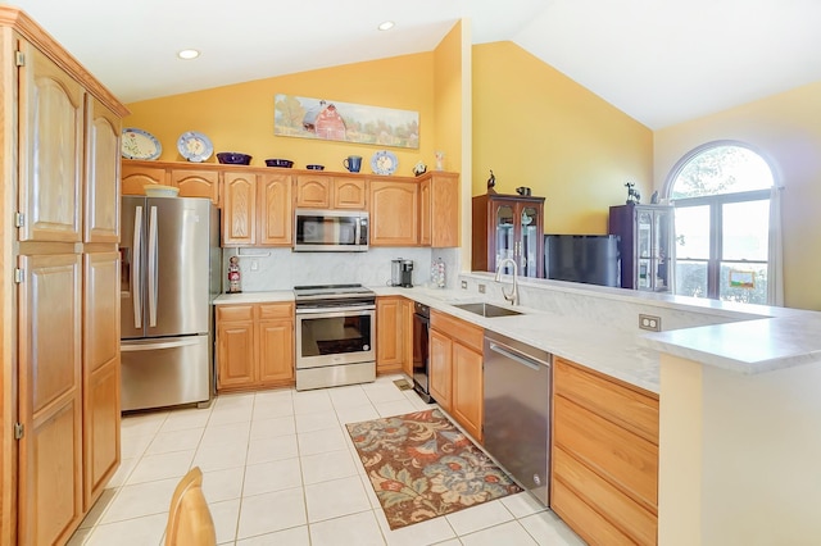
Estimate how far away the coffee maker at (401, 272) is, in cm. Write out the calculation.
Endpoints: (401, 258), (401, 286)
Real span ≈ 33.5 cm
Span in pixels = 286 - 258 = 28 px
Focal length ≈ 380 px
Distance from the camera = focal length × real span / span in pixels = 380 × 33.5 / 28 = 454.6 cm
